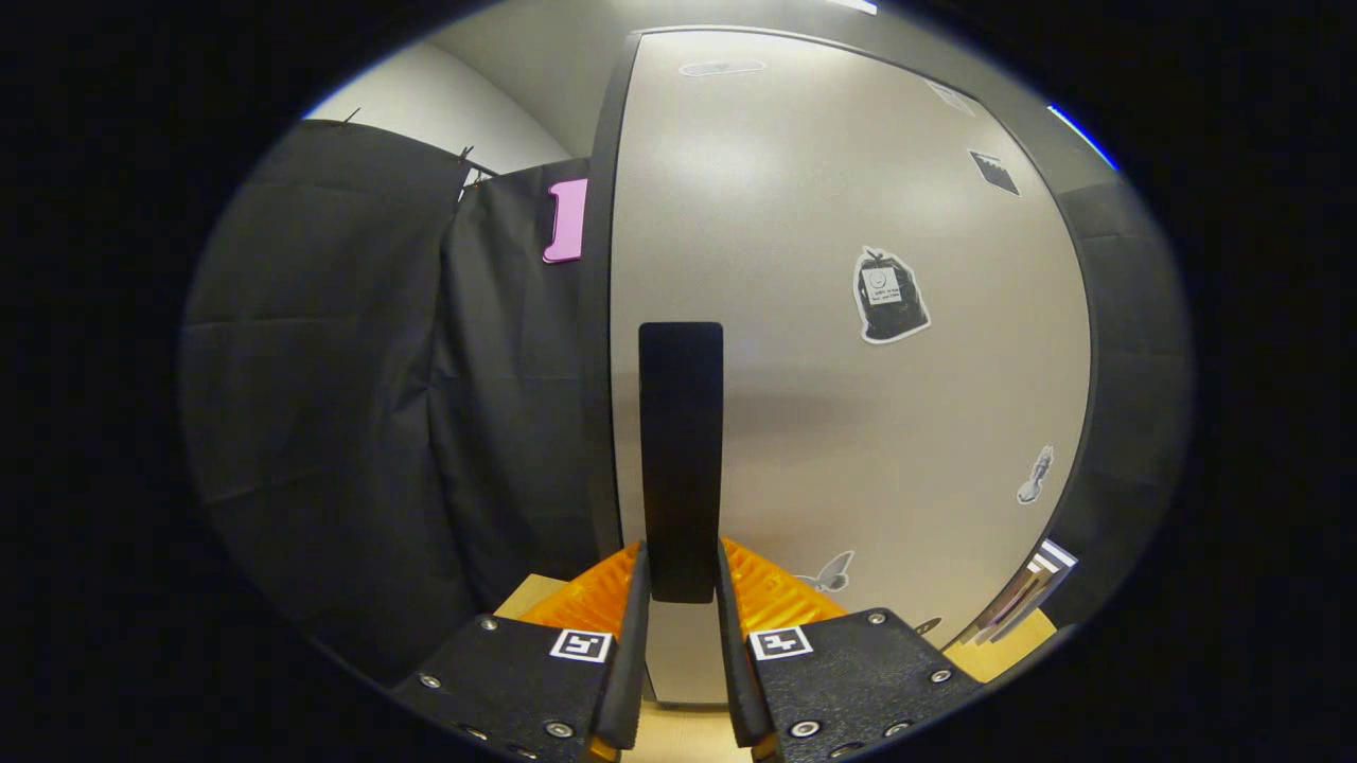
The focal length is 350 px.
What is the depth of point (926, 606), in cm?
16.6
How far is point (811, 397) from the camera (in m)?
0.149
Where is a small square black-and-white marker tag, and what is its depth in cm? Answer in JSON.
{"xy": [581, 644], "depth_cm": 6.0}
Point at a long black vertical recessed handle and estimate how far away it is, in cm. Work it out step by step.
Pixel: (681, 345)
Edges: (642, 462), (720, 462)
Span in the image = 720 - 642 = 78 px
Physical span ≈ 2.8 cm
Depth = focal length · physical span / span in the image = 350 · 2.8 / 78 = 12.6 cm
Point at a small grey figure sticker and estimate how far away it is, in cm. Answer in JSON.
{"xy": [831, 581], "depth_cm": 16.5}
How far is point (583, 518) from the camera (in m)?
0.786
